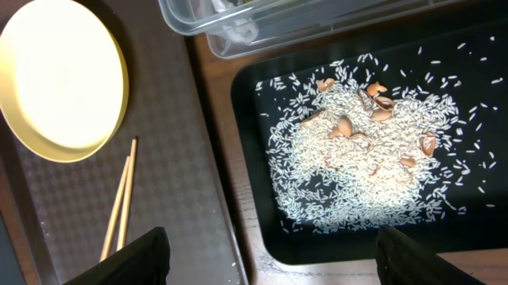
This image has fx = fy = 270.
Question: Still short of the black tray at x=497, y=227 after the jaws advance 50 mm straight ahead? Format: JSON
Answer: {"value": true}

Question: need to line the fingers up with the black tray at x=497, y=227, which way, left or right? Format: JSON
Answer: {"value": "right"}

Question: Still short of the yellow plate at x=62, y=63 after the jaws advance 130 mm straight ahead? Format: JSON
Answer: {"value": true}

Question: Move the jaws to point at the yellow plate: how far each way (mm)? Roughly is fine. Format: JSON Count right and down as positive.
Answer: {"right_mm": -248, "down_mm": -31}

